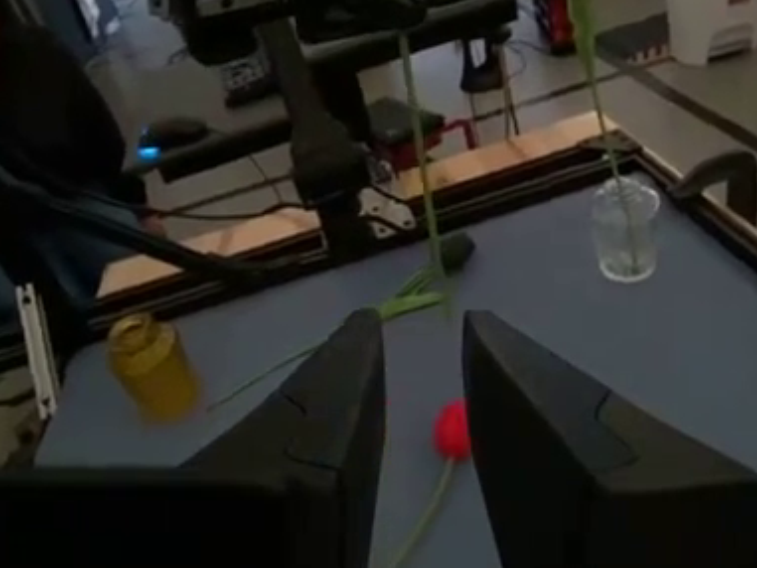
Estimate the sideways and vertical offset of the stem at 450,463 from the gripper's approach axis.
Right 5.7 cm, down 30.3 cm
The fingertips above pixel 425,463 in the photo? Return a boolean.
True
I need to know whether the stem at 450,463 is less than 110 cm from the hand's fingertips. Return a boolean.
True
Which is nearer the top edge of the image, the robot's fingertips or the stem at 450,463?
The robot's fingertips
